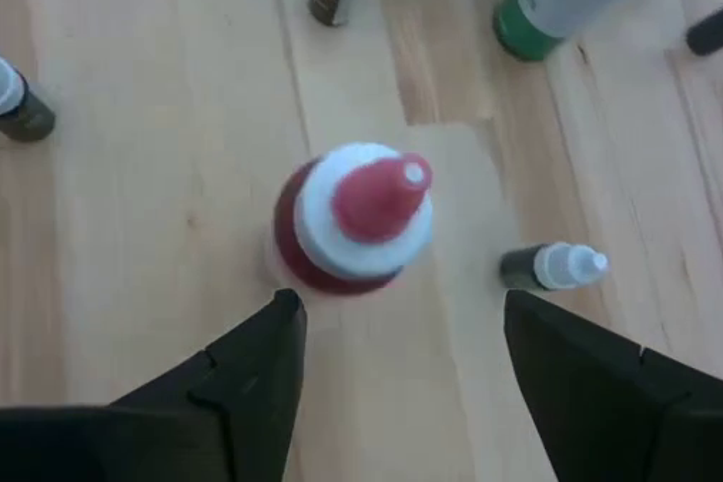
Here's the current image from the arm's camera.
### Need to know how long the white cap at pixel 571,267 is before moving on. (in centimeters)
2.6 centimeters

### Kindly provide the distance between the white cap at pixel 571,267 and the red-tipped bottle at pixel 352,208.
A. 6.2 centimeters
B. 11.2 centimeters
B.

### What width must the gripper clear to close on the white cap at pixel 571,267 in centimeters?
1.5 centimeters

